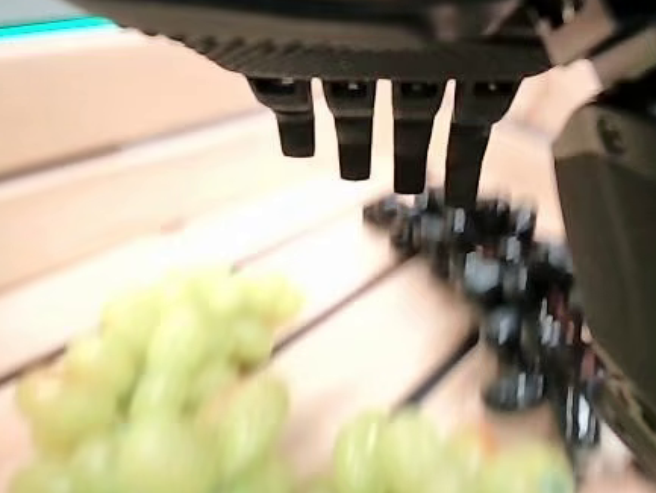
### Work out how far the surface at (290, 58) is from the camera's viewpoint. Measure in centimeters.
7.3 centimeters.

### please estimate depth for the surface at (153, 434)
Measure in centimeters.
13.9 centimeters.

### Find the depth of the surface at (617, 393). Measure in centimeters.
8.3 centimeters.

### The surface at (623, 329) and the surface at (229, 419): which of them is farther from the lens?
The surface at (229, 419).

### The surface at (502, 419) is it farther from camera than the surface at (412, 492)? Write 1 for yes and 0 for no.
1

